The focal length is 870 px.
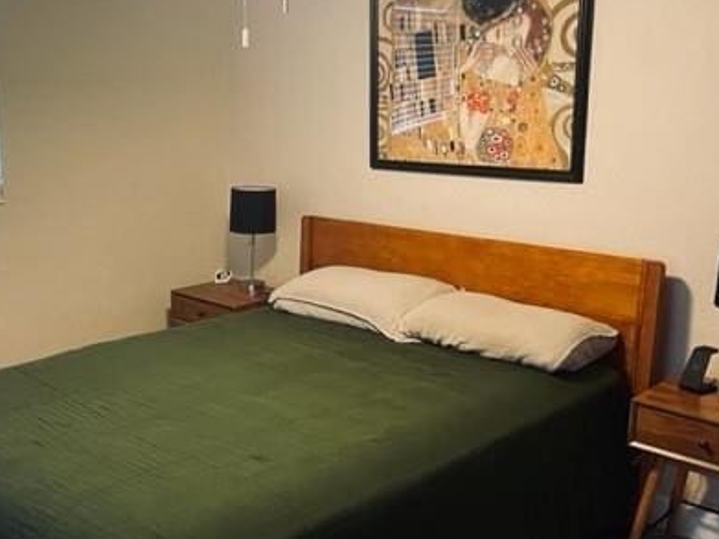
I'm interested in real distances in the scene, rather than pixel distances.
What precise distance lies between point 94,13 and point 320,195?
47.8 inches

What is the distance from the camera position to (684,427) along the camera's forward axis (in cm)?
255

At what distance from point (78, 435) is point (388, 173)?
1855mm

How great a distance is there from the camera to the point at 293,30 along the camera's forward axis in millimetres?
3850

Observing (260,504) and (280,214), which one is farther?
(280,214)

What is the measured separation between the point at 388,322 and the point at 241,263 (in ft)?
4.42

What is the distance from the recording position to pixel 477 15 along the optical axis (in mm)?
3219

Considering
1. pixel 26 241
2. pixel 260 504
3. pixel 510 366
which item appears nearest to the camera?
pixel 260 504

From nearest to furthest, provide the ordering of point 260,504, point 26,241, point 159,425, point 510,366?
point 260,504 → point 159,425 → point 510,366 → point 26,241

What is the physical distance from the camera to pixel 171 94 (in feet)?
12.8

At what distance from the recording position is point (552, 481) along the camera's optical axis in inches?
99.8

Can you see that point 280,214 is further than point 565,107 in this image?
Yes

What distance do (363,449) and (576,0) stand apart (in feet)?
5.70

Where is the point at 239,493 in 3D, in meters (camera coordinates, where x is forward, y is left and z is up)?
(1.86, 0.26, -0.48)

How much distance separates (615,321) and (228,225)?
6.10ft

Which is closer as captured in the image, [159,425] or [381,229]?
[159,425]

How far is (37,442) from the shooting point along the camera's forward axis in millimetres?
2108

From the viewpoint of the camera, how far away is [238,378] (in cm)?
265

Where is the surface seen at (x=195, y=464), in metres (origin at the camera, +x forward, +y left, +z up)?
(2.00, 0.38, -0.45)

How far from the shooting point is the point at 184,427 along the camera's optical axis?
2.24 metres

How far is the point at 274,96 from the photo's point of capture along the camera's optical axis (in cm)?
396

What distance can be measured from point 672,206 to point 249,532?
1.85 meters

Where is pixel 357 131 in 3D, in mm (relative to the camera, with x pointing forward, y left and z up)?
(3684, 10, 578)
